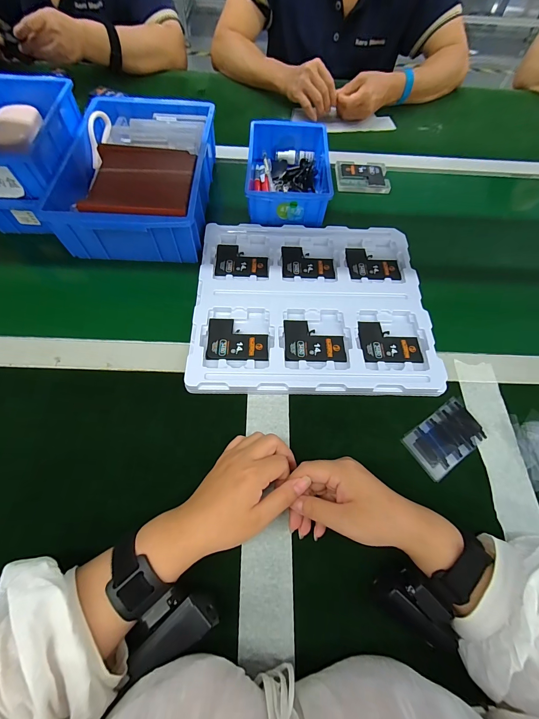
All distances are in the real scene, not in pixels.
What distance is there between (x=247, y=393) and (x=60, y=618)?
0.798 feet

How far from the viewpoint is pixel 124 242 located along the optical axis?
0.436m

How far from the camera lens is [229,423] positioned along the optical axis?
35.5 cm

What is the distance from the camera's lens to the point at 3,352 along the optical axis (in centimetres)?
38.7

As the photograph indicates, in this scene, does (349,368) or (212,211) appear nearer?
(349,368)

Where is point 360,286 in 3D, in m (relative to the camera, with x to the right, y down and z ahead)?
(0.133, -0.106, 0.434)

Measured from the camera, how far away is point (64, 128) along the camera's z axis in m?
0.460

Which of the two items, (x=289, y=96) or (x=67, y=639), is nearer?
(x=67, y=639)

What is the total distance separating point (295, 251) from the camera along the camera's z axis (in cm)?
47.1

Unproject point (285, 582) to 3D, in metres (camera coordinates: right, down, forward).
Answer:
(0.016, 0.220, 0.293)

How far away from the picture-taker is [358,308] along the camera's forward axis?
1.372 feet

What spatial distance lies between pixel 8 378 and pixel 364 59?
1072mm

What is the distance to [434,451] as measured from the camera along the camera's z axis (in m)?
0.353

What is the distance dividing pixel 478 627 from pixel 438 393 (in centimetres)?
22.2

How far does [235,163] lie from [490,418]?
2.049ft

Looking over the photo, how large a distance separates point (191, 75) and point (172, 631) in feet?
3.477

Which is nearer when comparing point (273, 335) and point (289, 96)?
point (273, 335)

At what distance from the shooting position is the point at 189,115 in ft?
1.687

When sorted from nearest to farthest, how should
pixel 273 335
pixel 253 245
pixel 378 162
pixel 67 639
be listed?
pixel 67 639 < pixel 273 335 < pixel 253 245 < pixel 378 162

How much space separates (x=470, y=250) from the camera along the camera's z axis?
0.620m

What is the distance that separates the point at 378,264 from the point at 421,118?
1.639 ft

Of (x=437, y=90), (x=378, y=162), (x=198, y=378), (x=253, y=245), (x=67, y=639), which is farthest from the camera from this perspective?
(x=437, y=90)

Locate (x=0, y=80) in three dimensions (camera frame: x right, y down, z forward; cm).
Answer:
(-42.1, -43.6, 46.6)
